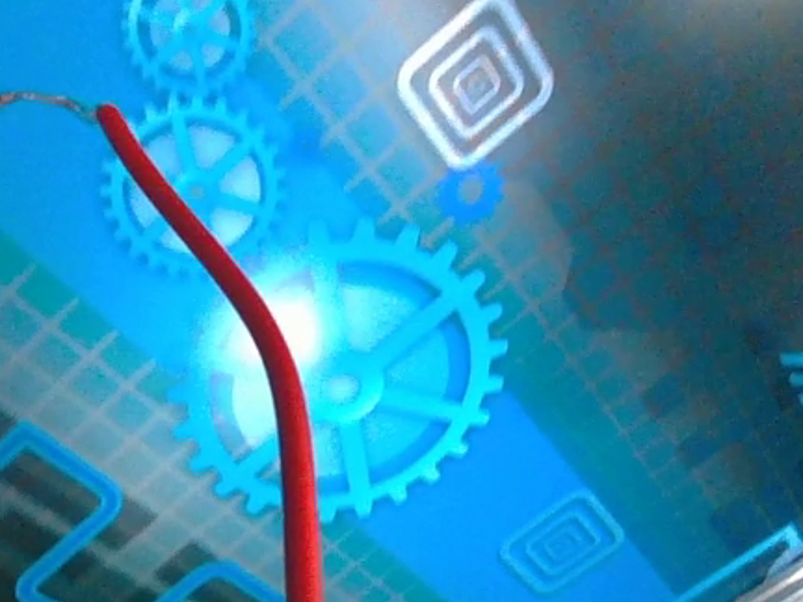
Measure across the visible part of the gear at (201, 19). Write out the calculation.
Actual size ≈ 7.6 cm
Edge pixels: (127, 36), (249, 9)
Apparent size = √((249 - 127)² + (36 - 9)²) = 125 px
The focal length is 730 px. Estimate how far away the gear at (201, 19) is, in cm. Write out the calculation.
Distance from the camera = focal length · actual size / apparent size = 730 · 7.6 / 125 = 44.4 cm
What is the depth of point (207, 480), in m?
0.626
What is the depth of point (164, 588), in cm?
68.0
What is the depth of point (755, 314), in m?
0.651
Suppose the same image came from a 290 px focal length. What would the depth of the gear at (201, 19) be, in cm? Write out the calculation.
Distance from the camera = focal length · actual size / apparent size = 290 · 7.6 / 125 = 17.6 cm
